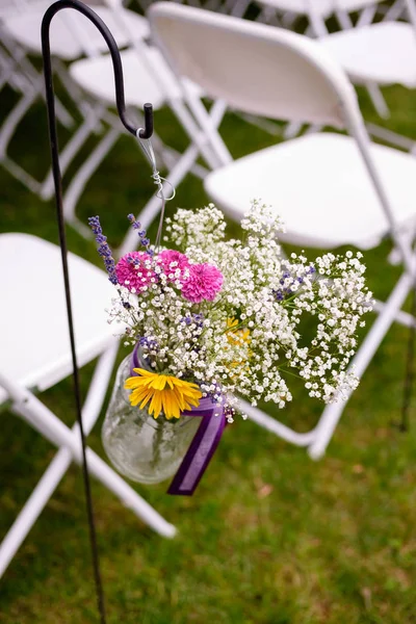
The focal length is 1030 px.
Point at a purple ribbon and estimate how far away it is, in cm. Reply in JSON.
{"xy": [198, 443], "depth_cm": 98.0}
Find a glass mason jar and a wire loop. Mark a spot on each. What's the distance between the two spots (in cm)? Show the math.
Glass mason jar: pixel (144, 436), depth: about 100.2 cm
Wire loop: pixel (157, 181), depth: about 83.9 cm
Offset across the image: about 22.8 cm
Depth offset = 100.2 - 83.9 = 16.3 cm
Distance = sqrt(offset across the image^2 + depth offset^2) = sqrt(22.8^2 + 16.3^2) = 28.0 cm
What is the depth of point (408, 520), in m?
1.450
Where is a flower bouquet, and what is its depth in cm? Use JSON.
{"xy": [221, 335], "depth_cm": 88.3}
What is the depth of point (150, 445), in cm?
101.6
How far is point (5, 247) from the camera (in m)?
1.361
